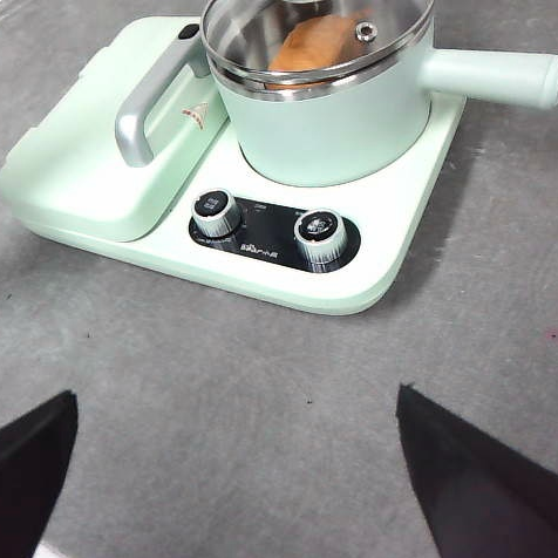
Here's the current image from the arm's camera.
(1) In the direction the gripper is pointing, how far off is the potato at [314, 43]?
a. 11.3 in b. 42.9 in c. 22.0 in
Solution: a
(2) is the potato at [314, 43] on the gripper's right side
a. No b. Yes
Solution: b
